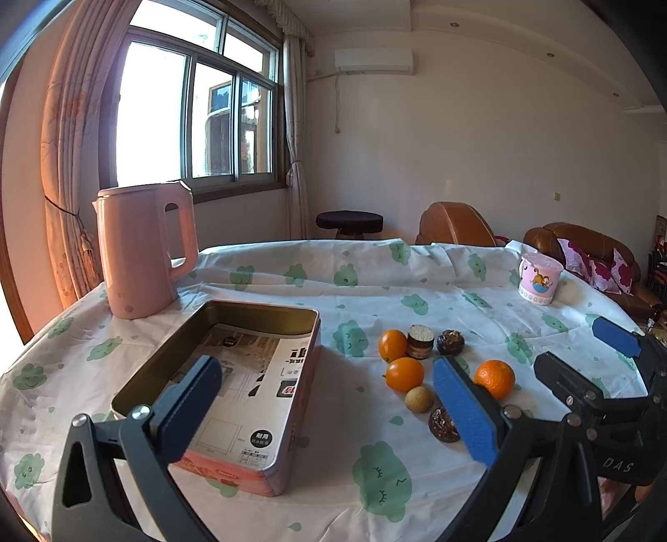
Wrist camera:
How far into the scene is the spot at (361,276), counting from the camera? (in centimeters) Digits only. 46.1
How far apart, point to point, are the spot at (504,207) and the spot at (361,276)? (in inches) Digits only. 98.2
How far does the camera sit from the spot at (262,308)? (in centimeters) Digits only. 29.9
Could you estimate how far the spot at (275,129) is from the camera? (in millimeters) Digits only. 2001
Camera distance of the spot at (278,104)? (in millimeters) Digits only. 1917
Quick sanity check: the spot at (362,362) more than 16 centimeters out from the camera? Yes.
